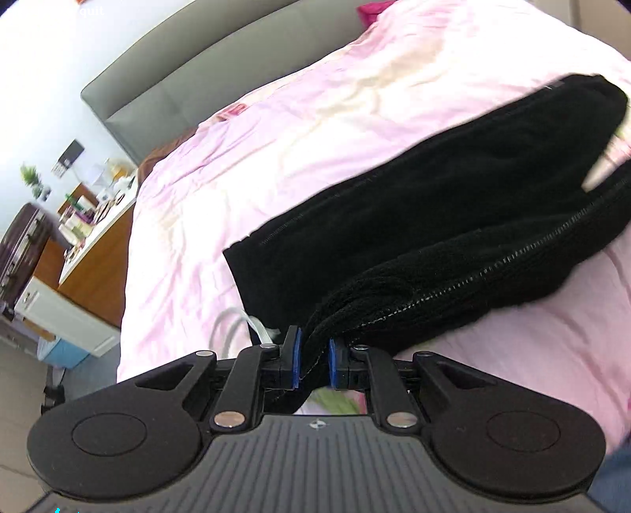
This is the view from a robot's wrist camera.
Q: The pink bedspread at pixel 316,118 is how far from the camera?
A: 61.8 cm from the camera.
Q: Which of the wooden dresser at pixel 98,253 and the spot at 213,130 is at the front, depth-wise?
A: The spot at 213,130 is closer.
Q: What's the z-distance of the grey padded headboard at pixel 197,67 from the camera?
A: Estimated at 89.4 cm.
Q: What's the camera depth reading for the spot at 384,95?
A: The depth is 56.8 cm.
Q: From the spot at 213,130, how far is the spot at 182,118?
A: That's roughly 26.6 cm.
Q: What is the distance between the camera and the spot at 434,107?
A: The spot at 434,107 sits about 49.5 cm away.
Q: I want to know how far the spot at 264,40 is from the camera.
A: The depth is 87.8 cm.
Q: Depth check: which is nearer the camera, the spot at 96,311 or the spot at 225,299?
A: The spot at 225,299, by the look of it.
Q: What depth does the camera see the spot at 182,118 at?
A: The spot at 182,118 sits about 98.8 cm away.
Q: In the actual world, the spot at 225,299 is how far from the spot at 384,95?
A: The distance is about 54.3 cm.
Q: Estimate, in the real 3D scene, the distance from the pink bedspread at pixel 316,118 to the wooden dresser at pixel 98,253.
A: Around 107.4 cm, point to point.
